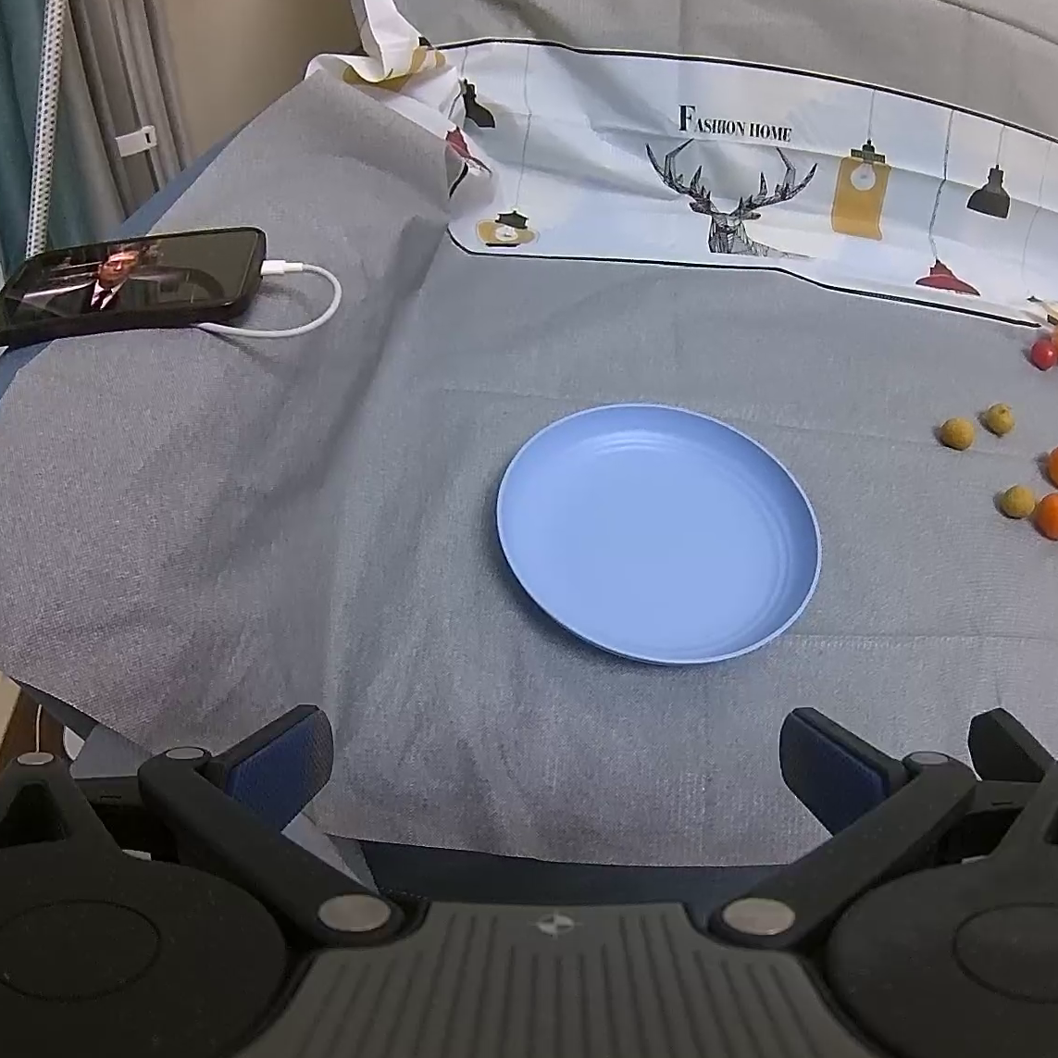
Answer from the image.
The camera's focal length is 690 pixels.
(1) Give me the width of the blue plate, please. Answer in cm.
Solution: Around 19.3 cm
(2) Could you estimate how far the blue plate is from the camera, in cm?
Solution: Around 42.0 cm
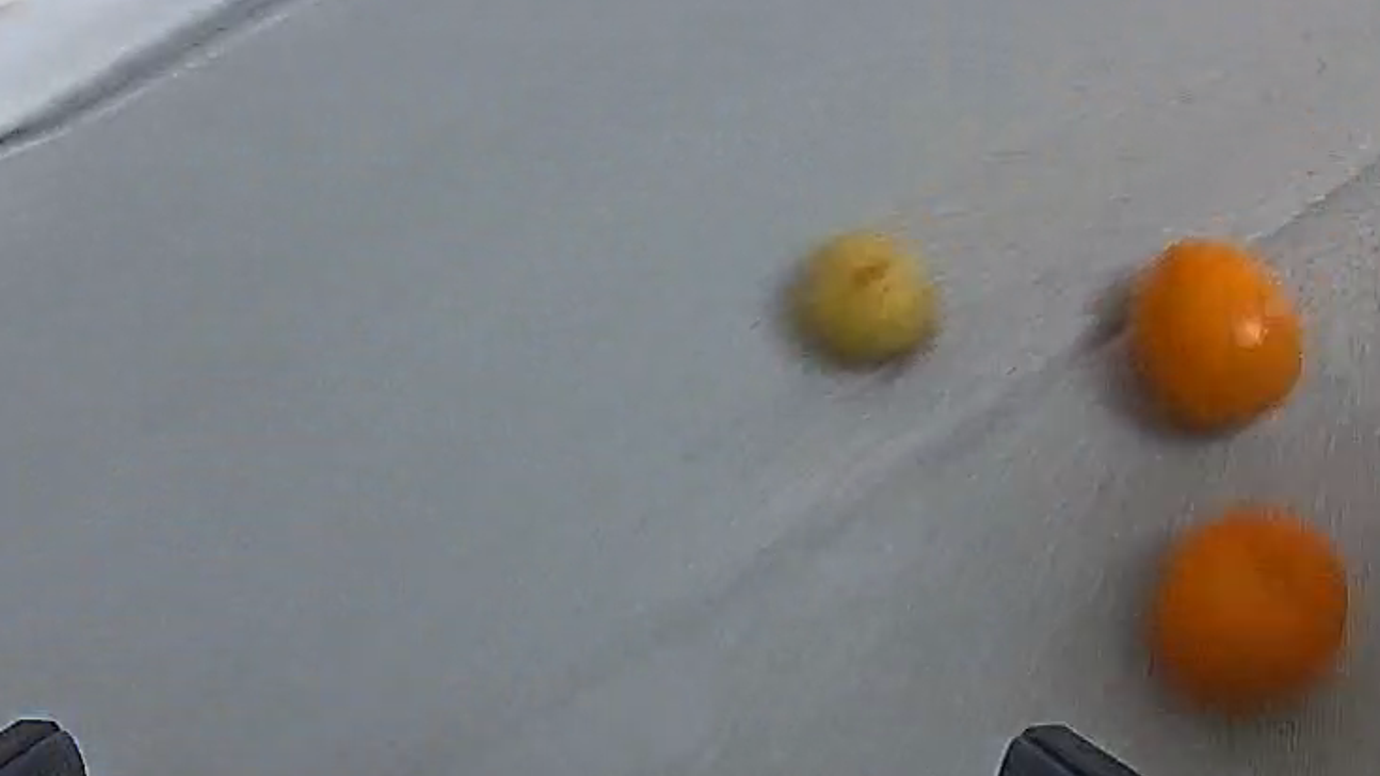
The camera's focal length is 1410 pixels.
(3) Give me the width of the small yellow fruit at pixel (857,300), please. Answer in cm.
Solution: Around 2.9 cm
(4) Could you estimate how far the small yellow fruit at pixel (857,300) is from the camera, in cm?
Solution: Around 27.2 cm
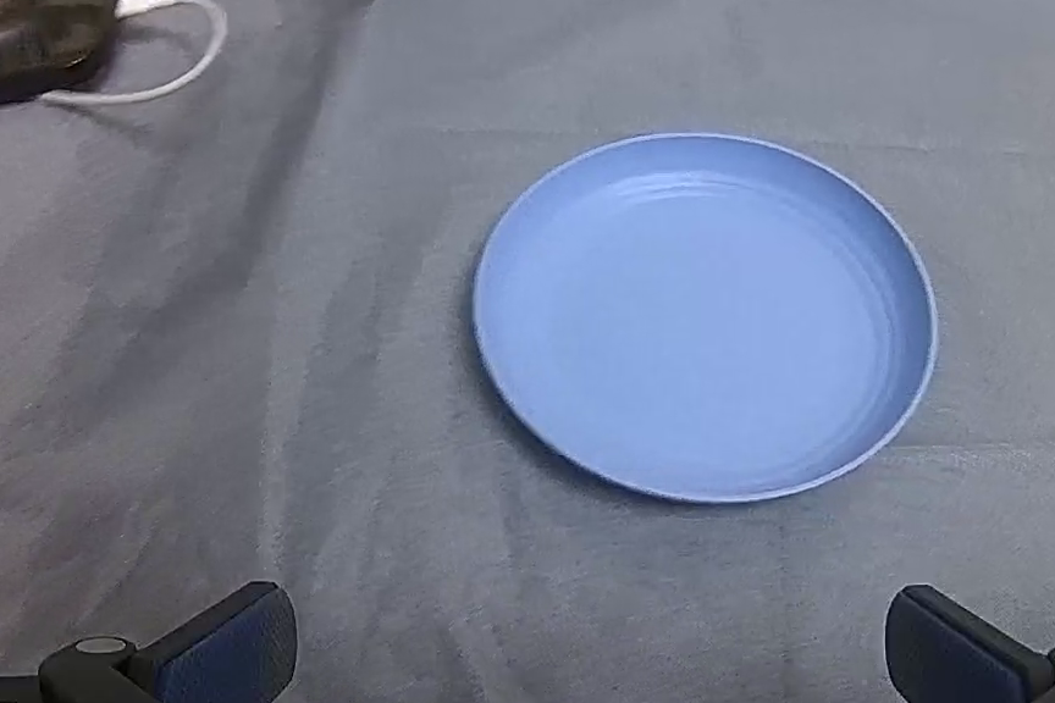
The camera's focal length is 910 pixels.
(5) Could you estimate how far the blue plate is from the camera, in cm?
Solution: Around 39.1 cm
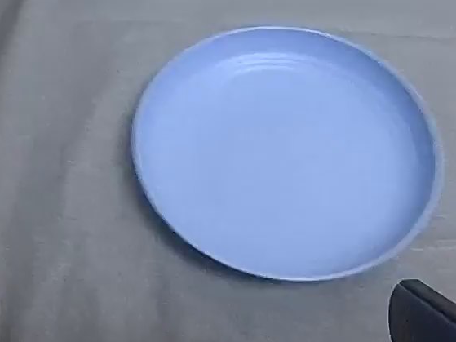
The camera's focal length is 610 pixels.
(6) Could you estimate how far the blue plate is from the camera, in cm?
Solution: Around 39.3 cm
